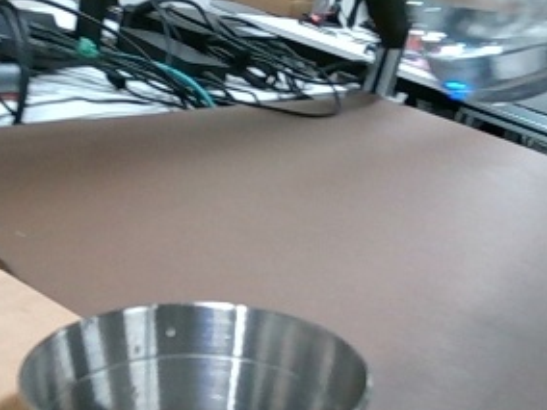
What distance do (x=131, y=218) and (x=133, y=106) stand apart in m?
0.338

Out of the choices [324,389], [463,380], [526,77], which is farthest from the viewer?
[463,380]

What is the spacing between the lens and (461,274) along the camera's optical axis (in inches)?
23.66

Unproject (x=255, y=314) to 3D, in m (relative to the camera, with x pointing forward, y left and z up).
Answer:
(0.114, 0.003, -0.017)

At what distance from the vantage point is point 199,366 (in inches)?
4.58

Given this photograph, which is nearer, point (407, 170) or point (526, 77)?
point (526, 77)

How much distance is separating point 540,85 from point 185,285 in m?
0.255

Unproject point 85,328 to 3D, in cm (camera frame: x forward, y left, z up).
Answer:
(11.2, 2.8, -1.9)

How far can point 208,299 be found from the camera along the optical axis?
0.444 metres

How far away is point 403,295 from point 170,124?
359 millimetres

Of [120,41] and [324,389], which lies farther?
[120,41]

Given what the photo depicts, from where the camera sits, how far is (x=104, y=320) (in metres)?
0.114

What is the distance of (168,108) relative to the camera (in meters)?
0.883

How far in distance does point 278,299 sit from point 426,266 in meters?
0.172

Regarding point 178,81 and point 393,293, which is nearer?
point 393,293

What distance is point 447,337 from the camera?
48.2 cm

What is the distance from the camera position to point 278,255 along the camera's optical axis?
1.746 ft

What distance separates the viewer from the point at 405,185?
806 millimetres

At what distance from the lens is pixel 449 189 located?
33.37 inches

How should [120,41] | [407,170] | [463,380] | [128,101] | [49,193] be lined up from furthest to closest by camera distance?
[120,41] > [407,170] > [128,101] > [49,193] > [463,380]

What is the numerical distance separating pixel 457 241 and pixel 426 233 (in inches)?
1.13

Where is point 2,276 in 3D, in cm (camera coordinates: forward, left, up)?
(36.9, 13.5, -3.5)

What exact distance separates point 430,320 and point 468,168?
0.514 meters
